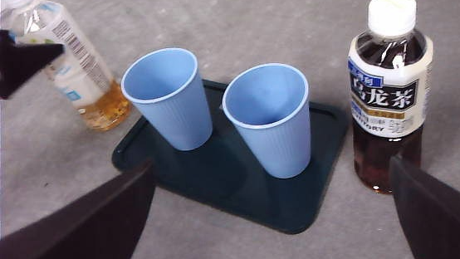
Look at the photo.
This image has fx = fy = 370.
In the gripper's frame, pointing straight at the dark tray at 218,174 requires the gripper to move down.
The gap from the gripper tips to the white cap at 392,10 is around 168 millimetres.
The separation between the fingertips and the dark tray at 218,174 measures 316 millimetres.
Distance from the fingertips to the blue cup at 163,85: 347 millimetres.
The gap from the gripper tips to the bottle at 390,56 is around 166 millimetres.
